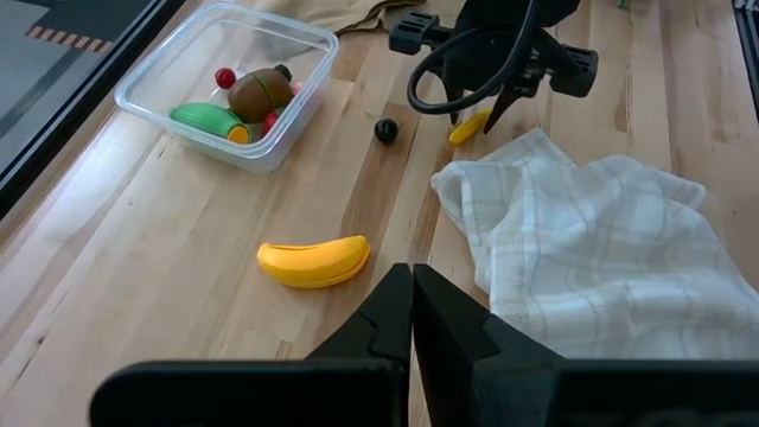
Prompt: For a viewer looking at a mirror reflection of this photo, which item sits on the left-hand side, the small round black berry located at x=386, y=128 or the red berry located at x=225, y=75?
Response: the small round black berry

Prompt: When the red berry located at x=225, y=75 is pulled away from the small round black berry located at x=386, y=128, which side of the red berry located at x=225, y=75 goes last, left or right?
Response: right

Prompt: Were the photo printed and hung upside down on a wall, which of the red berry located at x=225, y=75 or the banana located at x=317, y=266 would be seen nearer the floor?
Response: the red berry

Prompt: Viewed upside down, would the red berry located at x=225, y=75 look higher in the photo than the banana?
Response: no

